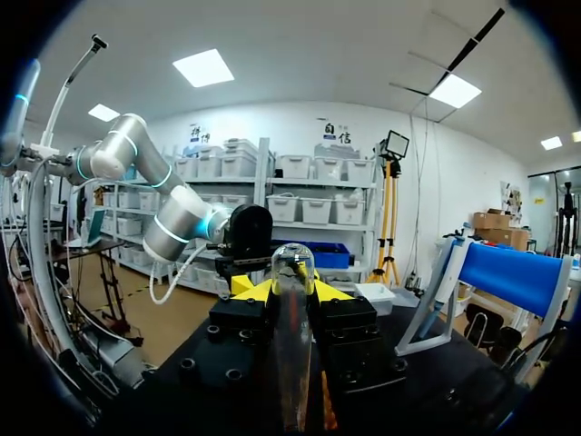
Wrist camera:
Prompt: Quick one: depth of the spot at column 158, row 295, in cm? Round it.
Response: ~165 centimetres

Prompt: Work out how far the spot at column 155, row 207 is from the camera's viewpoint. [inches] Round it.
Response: ~78 inches

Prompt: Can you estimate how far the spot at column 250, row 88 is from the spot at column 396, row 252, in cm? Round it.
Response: ~293 centimetres

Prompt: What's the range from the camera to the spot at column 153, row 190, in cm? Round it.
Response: ~245 centimetres

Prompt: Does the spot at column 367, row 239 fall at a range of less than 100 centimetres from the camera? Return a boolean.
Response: False

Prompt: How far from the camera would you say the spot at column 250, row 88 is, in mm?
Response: ~2136 millimetres

